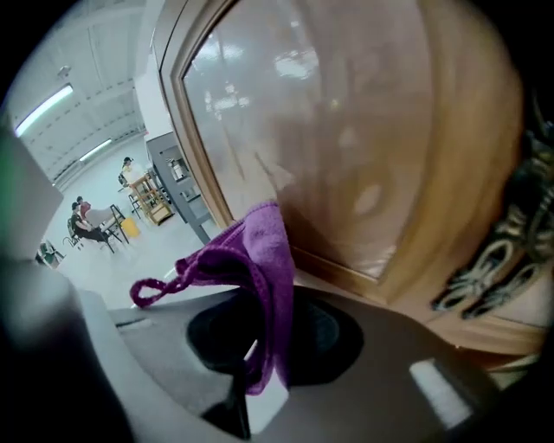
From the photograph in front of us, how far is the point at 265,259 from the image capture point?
0.281ft

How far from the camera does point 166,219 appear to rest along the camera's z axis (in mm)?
1709

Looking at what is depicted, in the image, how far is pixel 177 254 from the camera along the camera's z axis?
97.1 centimetres

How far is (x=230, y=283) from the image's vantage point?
9.4 cm

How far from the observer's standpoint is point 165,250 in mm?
1062

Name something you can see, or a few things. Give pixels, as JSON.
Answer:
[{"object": "cabinet", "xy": [363, 129]}, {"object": "metal handle", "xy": [494, 259]}]

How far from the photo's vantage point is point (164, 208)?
5.402ft
